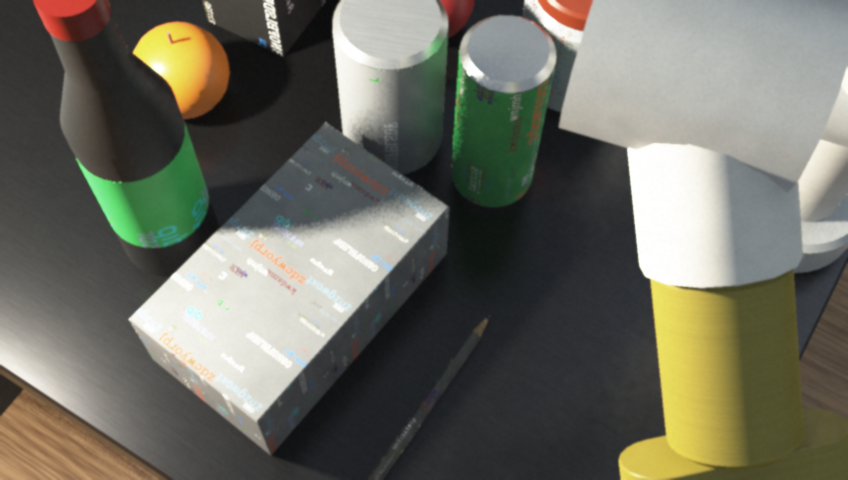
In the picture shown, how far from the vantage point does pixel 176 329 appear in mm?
570

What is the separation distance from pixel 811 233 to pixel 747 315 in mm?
320

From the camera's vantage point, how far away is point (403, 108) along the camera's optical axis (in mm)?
618

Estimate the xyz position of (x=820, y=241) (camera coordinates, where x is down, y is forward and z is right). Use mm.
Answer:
(1, 631, 239)

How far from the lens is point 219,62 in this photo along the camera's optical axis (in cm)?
67.7

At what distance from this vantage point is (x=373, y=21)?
1.948ft

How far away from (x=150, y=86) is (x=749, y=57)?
1.044 ft

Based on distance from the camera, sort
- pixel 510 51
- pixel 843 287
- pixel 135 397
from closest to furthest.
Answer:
pixel 510 51 < pixel 135 397 < pixel 843 287

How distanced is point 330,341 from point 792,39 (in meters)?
0.327

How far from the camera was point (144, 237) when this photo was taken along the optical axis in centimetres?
60.6

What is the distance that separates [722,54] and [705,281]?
0.074 m

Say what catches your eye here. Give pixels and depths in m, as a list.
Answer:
- box (295,285): 0.583 m

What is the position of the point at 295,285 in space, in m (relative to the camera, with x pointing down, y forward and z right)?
(0.025, 0.583, -0.072)

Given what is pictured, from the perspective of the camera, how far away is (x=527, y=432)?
61.0cm

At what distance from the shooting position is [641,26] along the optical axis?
312mm

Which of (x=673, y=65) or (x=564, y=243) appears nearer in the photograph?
(x=673, y=65)

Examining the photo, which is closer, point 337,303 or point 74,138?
point 74,138

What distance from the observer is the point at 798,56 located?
1.004 ft
